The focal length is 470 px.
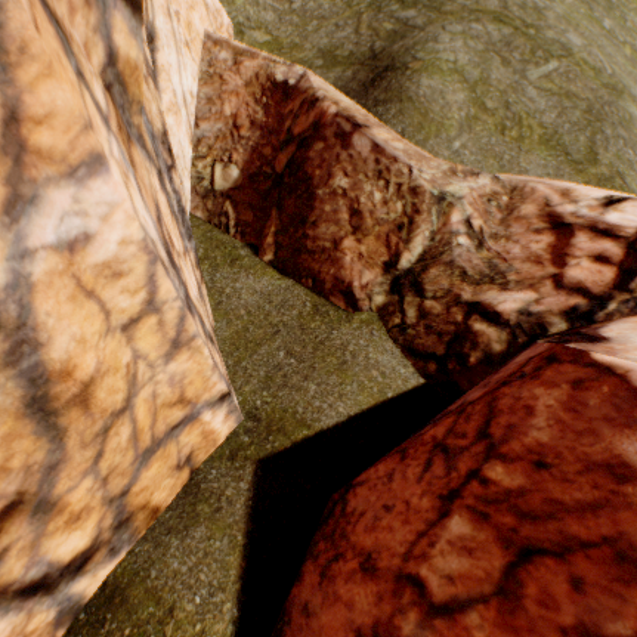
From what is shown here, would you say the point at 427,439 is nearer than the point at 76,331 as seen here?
No

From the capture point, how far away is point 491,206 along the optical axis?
9.54 m

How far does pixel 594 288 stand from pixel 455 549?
5217 mm

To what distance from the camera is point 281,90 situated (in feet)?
40.6

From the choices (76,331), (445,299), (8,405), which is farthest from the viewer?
(445,299)

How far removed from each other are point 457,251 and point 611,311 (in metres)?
2.55

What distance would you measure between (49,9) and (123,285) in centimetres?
241

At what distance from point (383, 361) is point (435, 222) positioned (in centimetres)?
297

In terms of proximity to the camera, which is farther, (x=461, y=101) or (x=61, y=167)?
(x=461, y=101)

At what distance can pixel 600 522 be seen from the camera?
4.04m

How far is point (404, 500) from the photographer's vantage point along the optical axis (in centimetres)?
540

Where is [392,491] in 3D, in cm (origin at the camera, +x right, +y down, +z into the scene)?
(86, 209, 564)

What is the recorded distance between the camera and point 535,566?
406cm

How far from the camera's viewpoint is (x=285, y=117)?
11873 mm

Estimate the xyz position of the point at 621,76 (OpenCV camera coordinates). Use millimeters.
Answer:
(8524, -6821, 14851)

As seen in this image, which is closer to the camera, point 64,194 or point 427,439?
point 64,194

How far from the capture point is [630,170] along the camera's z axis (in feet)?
40.8

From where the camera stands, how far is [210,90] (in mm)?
12671

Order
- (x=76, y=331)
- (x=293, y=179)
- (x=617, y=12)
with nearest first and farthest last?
(x=76, y=331), (x=293, y=179), (x=617, y=12)

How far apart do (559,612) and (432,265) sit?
6198 mm

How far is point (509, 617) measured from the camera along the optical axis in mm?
3911

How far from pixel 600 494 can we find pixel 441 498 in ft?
4.78

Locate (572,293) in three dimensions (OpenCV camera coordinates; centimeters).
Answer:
(398, -36, 794)
